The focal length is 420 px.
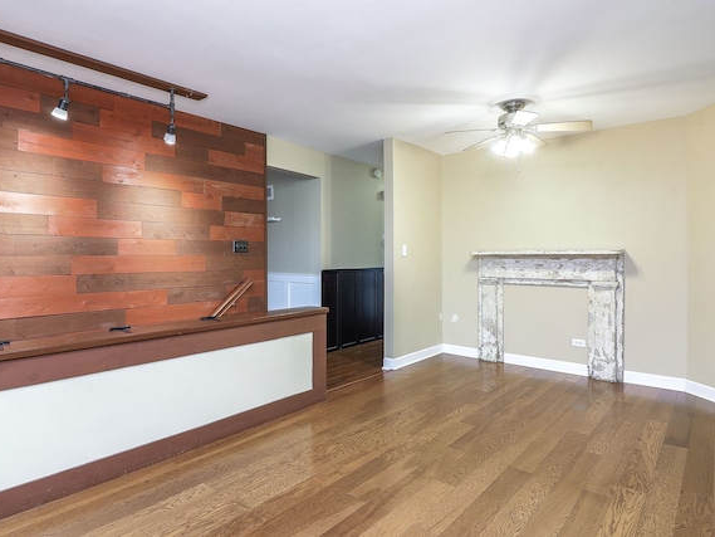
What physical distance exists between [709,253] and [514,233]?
175 centimetres

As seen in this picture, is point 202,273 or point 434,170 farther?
point 434,170

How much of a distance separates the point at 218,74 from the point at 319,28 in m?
1.01

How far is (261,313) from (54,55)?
219 cm

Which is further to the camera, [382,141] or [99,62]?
[382,141]

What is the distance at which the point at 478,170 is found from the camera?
511 centimetres

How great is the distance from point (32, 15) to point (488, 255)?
14.6ft

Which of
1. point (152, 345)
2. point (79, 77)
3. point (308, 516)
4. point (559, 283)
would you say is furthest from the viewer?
point (559, 283)

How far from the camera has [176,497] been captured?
215cm

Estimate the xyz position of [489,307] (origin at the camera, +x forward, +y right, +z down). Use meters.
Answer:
(4.99, 1.58, 0.47)

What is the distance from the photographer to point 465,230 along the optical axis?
5233mm

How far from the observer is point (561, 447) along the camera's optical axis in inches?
108

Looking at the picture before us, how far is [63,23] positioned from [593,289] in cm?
481

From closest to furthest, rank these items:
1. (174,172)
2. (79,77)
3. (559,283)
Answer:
(79,77) < (174,172) < (559,283)

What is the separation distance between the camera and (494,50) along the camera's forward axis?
8.66 ft

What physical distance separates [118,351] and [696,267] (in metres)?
4.65

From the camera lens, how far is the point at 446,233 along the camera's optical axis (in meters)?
5.38

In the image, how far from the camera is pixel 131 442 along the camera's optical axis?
2404 mm

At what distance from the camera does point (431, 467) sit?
2.49 metres

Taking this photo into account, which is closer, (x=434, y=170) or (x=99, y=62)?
(x=99, y=62)

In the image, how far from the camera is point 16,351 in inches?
78.6

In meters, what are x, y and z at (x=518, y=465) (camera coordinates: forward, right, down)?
(2.50, 0.96, 1.18)

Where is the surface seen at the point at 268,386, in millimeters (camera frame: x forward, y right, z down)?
(3143, -675, 893)
